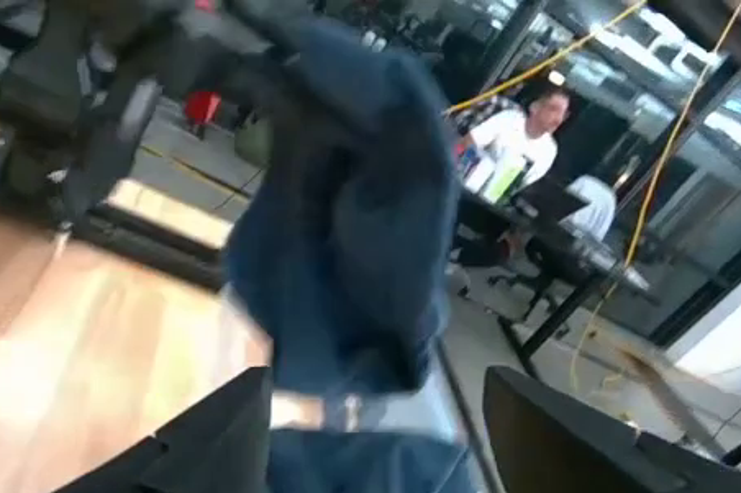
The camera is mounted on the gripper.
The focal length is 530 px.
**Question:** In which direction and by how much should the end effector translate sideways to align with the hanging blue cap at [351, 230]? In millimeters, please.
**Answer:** left: 3

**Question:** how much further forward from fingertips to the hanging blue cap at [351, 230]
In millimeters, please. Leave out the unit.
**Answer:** 161

